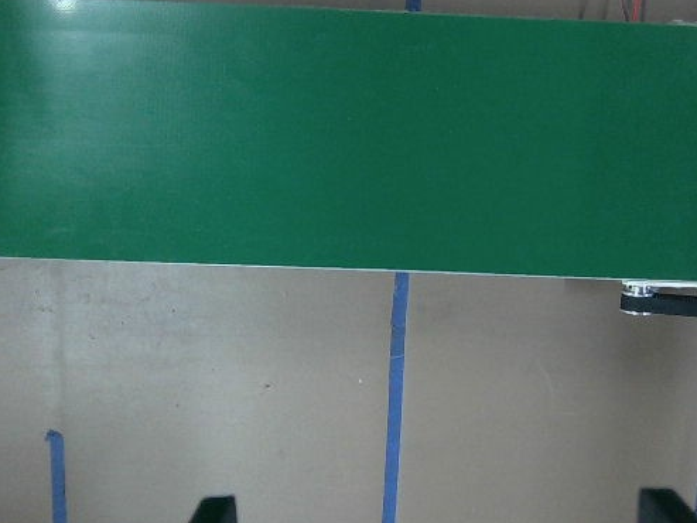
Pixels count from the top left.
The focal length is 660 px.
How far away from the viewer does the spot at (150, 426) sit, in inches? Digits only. 19.3
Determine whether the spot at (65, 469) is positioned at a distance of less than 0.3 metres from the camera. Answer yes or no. no
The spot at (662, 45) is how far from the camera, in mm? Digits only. 369
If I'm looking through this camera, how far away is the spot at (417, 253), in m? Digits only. 0.390
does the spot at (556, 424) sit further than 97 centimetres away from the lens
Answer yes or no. no
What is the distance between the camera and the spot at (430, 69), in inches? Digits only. 14.8
